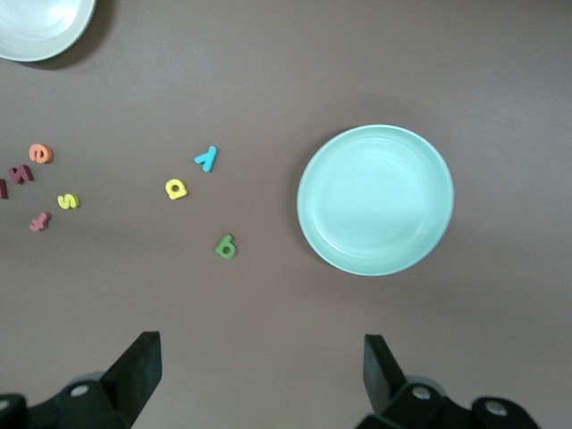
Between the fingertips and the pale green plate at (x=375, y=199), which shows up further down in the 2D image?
the fingertips
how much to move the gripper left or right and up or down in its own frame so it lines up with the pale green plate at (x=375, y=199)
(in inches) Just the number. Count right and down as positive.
5.2, -1.8
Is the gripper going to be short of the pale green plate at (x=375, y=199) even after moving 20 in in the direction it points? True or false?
false
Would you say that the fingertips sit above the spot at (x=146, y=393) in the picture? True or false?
true
